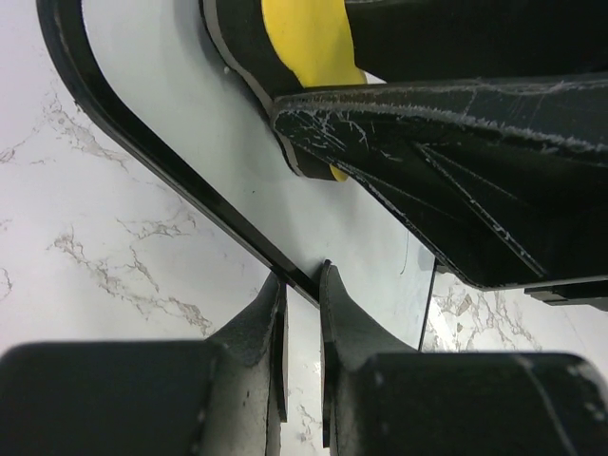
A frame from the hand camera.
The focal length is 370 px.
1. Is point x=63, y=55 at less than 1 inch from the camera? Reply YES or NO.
NO
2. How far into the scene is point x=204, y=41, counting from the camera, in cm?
8.5 centimetres
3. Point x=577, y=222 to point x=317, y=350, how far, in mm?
227 millimetres
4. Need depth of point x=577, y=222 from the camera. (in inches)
3.3 inches
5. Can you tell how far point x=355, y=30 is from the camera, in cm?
10.6 centimetres
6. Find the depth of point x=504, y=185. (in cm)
8.3 centimetres
